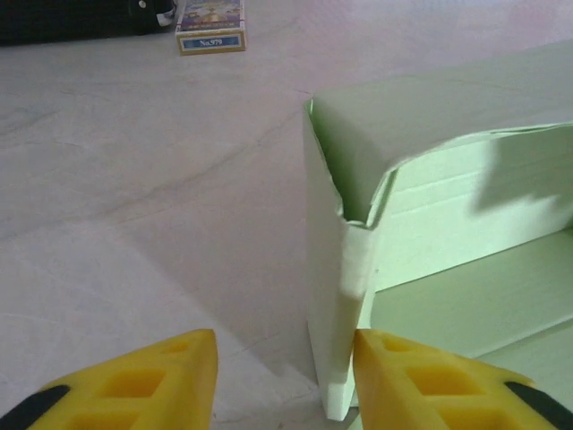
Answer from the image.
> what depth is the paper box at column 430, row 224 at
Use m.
roughly 0.130 m
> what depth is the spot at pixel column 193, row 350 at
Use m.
roughly 0.076 m
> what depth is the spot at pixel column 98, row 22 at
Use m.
roughly 0.322 m
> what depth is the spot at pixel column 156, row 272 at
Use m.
roughly 0.170 m
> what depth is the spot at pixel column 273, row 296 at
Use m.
roughly 0.160 m
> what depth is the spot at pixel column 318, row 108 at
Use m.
roughly 0.082 m
